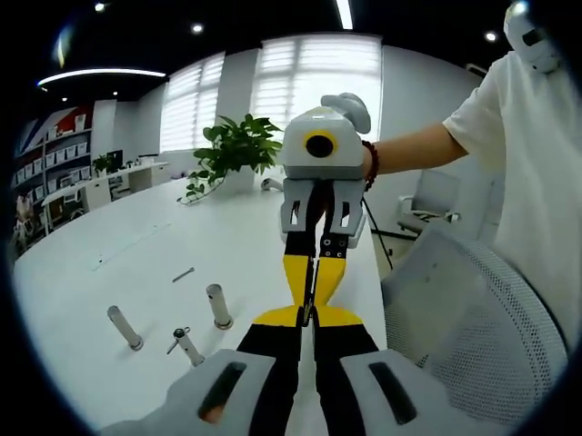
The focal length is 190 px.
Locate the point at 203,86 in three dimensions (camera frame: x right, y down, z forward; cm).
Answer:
(-178.4, -239.2, 242.2)

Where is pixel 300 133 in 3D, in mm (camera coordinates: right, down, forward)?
(-3, -72, 143)

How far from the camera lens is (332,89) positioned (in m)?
1.976

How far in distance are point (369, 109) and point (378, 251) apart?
66.70 inches

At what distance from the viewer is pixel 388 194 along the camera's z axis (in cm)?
220.4

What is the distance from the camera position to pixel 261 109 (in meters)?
2.296

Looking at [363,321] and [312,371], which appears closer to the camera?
[312,371]

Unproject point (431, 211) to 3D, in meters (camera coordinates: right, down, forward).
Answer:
(1.341, -0.112, 1.704)

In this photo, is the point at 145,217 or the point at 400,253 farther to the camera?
the point at 400,253

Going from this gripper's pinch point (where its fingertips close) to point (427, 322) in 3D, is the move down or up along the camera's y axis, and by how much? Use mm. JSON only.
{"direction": "down", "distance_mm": 79}

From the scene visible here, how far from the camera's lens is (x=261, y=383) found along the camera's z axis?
44mm

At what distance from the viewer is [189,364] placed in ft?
0.478

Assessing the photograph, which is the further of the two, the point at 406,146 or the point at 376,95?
the point at 376,95

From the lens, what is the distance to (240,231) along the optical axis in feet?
1.591

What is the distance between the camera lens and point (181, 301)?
235mm

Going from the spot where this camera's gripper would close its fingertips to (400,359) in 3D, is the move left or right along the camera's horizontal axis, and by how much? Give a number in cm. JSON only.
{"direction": "right", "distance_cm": 3.2}

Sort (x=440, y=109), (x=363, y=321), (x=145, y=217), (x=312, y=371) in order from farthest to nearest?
(x=440, y=109) → (x=145, y=217) → (x=363, y=321) → (x=312, y=371)

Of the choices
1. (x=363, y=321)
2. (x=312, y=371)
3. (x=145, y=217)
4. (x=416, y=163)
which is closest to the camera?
(x=312, y=371)

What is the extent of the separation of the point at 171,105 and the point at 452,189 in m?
4.913

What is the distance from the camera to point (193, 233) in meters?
0.440

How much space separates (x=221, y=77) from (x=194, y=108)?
0.812 metres

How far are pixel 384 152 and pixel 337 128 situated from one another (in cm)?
14.7

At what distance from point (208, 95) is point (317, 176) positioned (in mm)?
3509

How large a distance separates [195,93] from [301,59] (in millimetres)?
2053

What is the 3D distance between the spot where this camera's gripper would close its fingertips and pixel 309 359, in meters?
0.124

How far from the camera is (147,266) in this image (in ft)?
0.942

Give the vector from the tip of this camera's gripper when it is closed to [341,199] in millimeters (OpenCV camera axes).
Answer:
(31, -79, 58)
